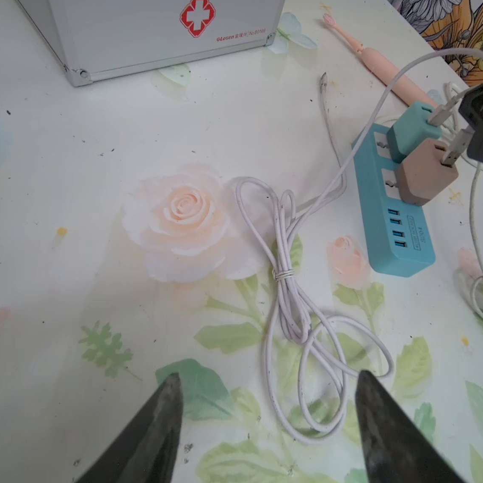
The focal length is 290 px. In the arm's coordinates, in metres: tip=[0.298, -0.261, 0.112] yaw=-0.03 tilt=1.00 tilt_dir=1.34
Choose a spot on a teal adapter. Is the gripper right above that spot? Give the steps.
Teal adapter: pixel (410, 129)
Going straight down, the gripper lands at: (223, 393)
Error right in the image ≈ 0.161 m
Error up in the image ≈ 0.216 m
Image right, in the arm's axes = (cos(yaw), sin(yaw)) = (cos(-0.03), sin(-0.03)) = (1.000, -0.030)
Image up, in the arm's axes = (-sin(yaw), cos(yaw)) = (0.030, 1.000)
Move = error right × image right + error up × image up = 0.161 × (1.000, -0.030) + 0.216 × (0.030, 1.000) = (0.167, 0.211) m
New position = tip + move = (0.298, -0.261) + (0.167, 0.211) = (0.465, -0.050) m
Distance to move = √(0.167² + 0.211²) = 0.269 m
Lined up (within 0.02 m)? 0.269 ≥ 0.02, so no
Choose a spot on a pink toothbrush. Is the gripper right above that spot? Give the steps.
Pink toothbrush: pixel (407, 91)
Going straight down, the gripper lands at: (223, 393)
Error right in the image ≈ 0.239 m
Error up in the image ≈ 0.365 m
Image right, in the arm's axes = (cos(yaw), sin(yaw)) = (cos(-0.03), sin(-0.03)) = (1.000, -0.030)
Image up, in the arm's axes = (-sin(yaw), cos(yaw)) = (0.030, 1.000)
Move = error right × image right + error up × image up = 0.239 × (1.000, -0.030) + 0.365 × (0.030, 1.000) = (0.250, 0.358) m
New position = tip + move = (0.298, -0.261) + (0.250, 0.358) = (0.548, 0.097) m
Distance to move = √(0.250² + 0.358²) = 0.437 m
Lined up (within 0.02 m)? 0.437 ≥ 0.02, so no
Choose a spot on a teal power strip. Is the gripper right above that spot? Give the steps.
Teal power strip: pixel (396, 228)
Going straight down, the gripper lands at: (223, 393)
Error right in the image ≈ 0.146 m
Error up in the image ≈ 0.125 m
Image right, in the arm's axes = (cos(yaw), sin(yaw)) = (cos(-0.03), sin(-0.03)) = (1.000, -0.030)
Image up, in the arm's axes = (-sin(yaw), cos(yaw)) = (0.030, 1.000)
Move = error right × image right + error up × image up = 0.146 × (1.000, -0.030) + 0.125 × (0.030, 1.000) = (0.150, 0.121) m
New position = tip + move = (0.298, -0.261) + (0.150, 0.121) = (0.448, -0.140) m
Distance to move = √(0.150² + 0.121²) = 0.193 m
Lined up (within 0.02 m)? 0.193 ≥ 0.02, so no
